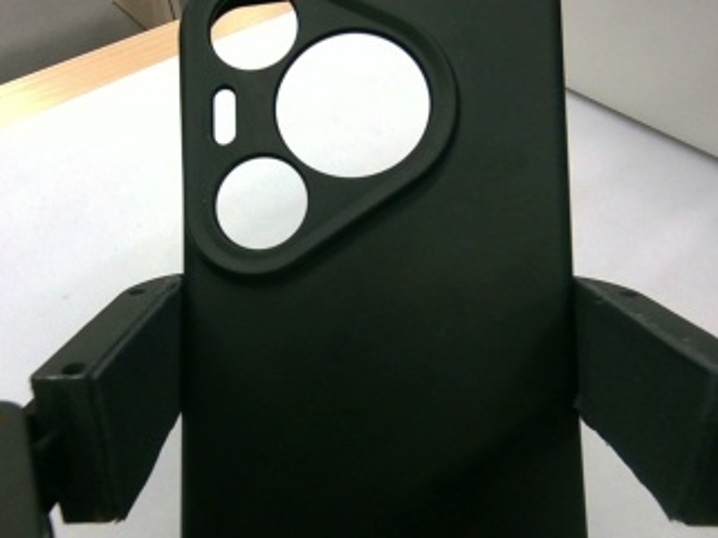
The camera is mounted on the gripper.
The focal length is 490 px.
Estimate depth: the surface at (171, 30).
A) 0.435 meters
B) 0.735 meters

A

How far away from the viewer does the surface at (243, 377) sit?
A) 0.180 meters
B) 0.085 meters
C) 0.378 meters
D) 0.797 meters

B

Relative to the camera, is the surface at (530, 218) nearer than the surface at (645, 146)?
A) Yes
B) No

A

Depth order question: does the surface at (21, 115) come after the surface at (380, 214) going away from the camera?
A) Yes
B) No

A

What distance separates the surface at (411, 436) from the camera?
A) 0.086 meters
B) 0.061 meters

A

